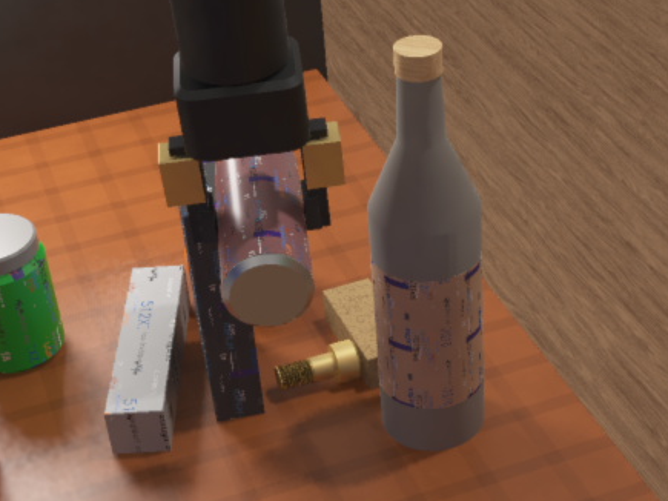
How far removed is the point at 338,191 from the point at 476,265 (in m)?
0.389

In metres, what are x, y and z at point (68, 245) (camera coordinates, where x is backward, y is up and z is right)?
(-1.258, 0.005, -0.238)

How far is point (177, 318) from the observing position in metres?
1.092

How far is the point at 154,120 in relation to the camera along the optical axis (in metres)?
1.440

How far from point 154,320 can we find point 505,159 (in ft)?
6.278

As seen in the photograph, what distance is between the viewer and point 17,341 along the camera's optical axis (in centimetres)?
108.7

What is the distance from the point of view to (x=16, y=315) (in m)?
1.074

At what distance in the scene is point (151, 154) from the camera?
138.2cm

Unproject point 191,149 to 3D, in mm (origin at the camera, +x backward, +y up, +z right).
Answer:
(-777, 56, -79)

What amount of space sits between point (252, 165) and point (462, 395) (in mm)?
242

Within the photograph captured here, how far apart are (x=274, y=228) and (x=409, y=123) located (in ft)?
0.423

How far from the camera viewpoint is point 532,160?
2.905m

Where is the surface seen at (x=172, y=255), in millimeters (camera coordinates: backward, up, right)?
(-1231, -5, -142)

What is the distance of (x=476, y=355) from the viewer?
97.0 cm

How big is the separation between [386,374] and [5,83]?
61.0 cm

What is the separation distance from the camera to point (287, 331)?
112.8cm

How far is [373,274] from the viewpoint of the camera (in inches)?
37.10
